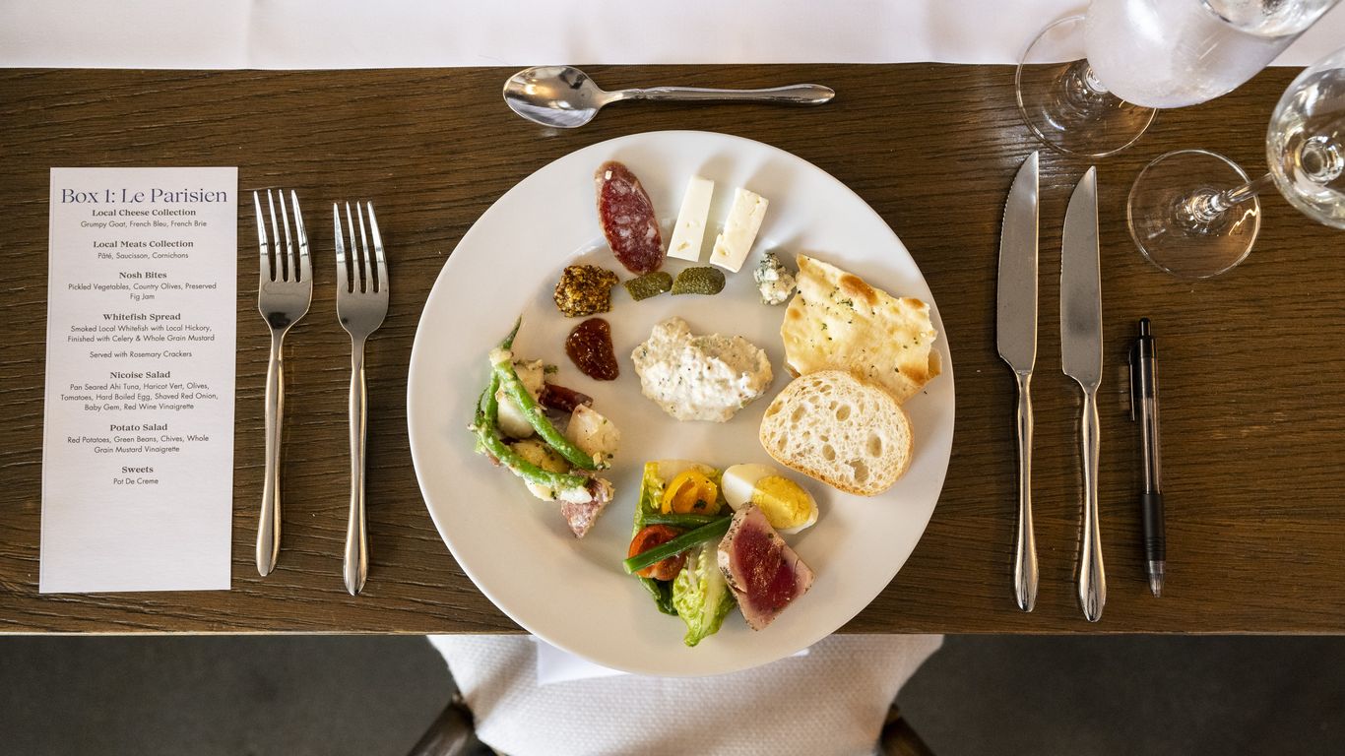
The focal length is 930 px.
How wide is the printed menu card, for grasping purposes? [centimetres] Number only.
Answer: 9.6
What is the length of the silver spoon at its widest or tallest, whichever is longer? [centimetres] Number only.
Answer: 17.1
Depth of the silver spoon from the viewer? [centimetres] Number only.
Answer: 48.5
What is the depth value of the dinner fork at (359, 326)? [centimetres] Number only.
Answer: 47.6
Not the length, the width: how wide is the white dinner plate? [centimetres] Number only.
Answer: 27.2
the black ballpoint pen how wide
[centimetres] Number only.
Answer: 1.0
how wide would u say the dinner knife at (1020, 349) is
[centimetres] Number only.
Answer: 1.9
